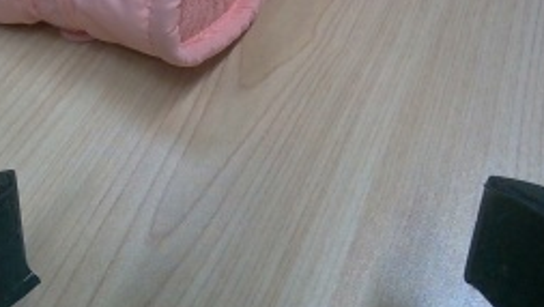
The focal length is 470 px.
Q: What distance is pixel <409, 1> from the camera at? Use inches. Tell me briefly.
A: Relative to the camera, pixel <409, 1> sits at a depth of 7.1 in.
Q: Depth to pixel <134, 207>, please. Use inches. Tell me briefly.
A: In camera coordinates, pixel <134, 207> has a depth of 4.9 in.
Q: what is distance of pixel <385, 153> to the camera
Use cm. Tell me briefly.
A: Pixel <385, 153> is at a depth of 14.0 cm.
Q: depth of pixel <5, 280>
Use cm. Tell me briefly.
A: In this image, the depth of pixel <5, 280> is roughly 7.6 cm.
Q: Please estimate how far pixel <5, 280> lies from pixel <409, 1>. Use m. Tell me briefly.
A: Pixel <5, 280> and pixel <409, 1> are 0.163 m apart.
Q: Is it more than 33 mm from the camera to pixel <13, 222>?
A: Yes
